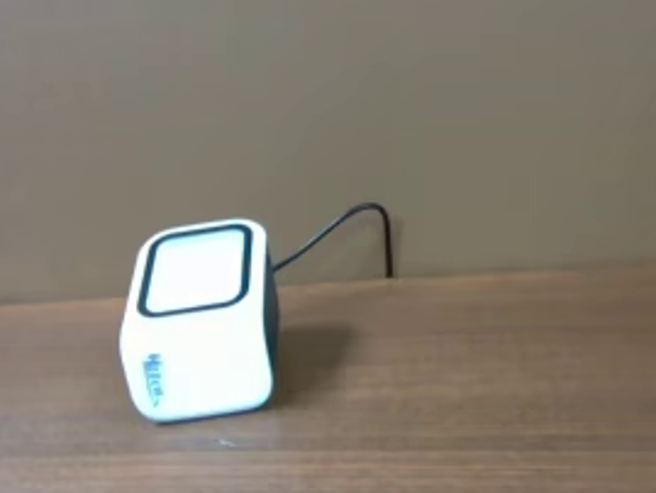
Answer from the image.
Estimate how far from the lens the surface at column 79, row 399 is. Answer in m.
Close to 0.556 m.
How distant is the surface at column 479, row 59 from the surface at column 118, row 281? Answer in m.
Around 0.368 m.
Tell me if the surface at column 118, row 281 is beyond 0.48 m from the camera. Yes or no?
Yes.
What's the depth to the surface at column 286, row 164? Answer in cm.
The camera is 62.9 cm from the surface at column 286, row 164.
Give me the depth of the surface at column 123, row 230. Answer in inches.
It's roughly 27.3 in from the lens.
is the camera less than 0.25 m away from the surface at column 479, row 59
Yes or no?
No.
